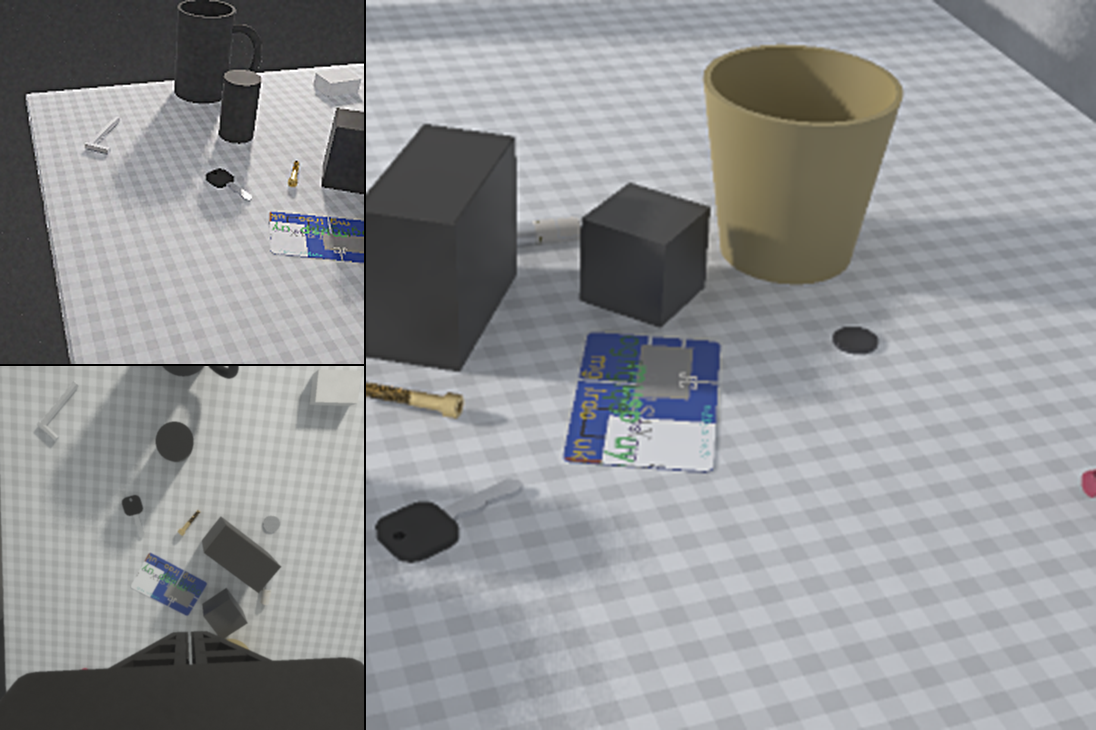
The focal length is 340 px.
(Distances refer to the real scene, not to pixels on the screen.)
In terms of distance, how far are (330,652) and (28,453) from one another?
0.467 meters

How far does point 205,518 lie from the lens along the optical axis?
419 millimetres

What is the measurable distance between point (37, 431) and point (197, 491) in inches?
7.88

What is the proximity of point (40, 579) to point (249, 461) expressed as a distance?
30.5 centimetres

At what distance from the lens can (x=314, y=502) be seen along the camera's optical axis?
412 millimetres

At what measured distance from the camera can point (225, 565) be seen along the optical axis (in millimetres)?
365

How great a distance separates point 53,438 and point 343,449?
34.1 centimetres

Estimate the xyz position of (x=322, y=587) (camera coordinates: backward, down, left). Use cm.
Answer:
(-43.8, 5.2, -18.5)

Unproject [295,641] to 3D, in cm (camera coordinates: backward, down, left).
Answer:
(-45.6, 12.8, -15.5)

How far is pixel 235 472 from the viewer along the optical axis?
405 mm

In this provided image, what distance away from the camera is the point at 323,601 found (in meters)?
0.442

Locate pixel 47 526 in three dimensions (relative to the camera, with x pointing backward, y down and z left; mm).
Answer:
(-425, -27, 168)

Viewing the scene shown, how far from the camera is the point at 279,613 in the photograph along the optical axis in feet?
1.467

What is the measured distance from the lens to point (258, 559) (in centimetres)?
36.2

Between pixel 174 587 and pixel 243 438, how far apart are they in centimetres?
20.4

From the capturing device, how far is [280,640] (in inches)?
17.97

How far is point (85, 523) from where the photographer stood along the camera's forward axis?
424mm
